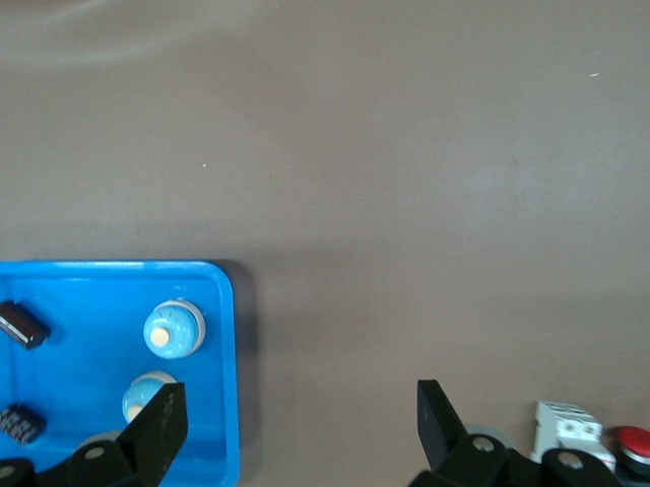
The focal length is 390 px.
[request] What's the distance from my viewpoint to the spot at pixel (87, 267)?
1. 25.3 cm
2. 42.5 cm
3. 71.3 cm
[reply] 2. 42.5 cm
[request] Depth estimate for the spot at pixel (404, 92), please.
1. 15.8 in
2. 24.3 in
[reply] 1. 15.8 in
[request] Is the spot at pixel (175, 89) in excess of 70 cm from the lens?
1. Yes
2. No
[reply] 2. No
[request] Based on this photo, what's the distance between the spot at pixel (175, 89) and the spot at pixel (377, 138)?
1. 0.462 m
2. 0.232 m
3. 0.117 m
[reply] 2. 0.232 m
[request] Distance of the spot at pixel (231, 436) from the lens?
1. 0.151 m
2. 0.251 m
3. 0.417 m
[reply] 3. 0.417 m
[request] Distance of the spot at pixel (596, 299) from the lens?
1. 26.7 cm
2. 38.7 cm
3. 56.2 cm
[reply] 2. 38.7 cm
